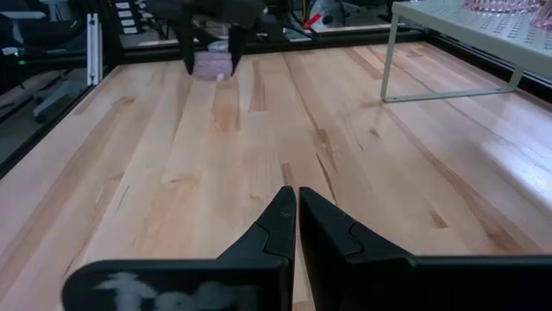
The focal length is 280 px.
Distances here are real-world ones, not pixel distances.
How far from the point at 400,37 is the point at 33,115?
270.9 cm

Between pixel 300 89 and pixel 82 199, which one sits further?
pixel 300 89

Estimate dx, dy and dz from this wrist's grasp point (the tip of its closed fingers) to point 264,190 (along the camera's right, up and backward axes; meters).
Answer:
(-0.021, -0.018, -0.176)

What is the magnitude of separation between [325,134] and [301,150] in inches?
1.86

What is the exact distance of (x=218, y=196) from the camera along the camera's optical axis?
28.1 centimetres

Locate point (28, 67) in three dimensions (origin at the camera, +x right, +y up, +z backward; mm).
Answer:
(-552, 194, -624)

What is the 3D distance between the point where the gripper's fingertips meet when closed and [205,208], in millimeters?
180

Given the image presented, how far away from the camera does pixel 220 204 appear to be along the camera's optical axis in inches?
10.70

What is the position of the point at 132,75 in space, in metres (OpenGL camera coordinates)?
(-0.288, 0.159, -0.564)

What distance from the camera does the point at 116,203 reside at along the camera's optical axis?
10.96 inches

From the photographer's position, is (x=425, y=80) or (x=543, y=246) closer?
(x=543, y=246)

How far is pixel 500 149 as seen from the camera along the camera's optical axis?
0.322m

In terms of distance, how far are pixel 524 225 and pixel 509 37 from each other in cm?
15.6

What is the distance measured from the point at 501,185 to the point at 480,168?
27 mm

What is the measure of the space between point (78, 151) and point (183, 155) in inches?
5.55

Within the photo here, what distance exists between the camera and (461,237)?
231mm

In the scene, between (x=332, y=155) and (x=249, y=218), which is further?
(x=332, y=155)

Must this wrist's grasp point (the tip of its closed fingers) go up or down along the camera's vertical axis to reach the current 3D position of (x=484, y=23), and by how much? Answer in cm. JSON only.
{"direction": "up", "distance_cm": 13.7}

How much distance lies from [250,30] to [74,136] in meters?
0.288

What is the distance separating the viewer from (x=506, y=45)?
207mm

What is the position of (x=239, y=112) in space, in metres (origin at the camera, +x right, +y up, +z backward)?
(-0.052, 0.062, -0.419)

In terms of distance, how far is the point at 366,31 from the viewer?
2.275 ft

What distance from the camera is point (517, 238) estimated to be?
228 mm

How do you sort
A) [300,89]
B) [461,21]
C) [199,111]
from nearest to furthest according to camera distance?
[461,21], [199,111], [300,89]

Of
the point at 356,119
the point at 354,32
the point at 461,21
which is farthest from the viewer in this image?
the point at 354,32

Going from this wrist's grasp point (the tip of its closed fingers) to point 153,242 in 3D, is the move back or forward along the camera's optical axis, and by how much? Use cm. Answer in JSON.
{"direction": "forward", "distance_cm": 13.0}

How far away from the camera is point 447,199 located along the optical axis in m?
0.265
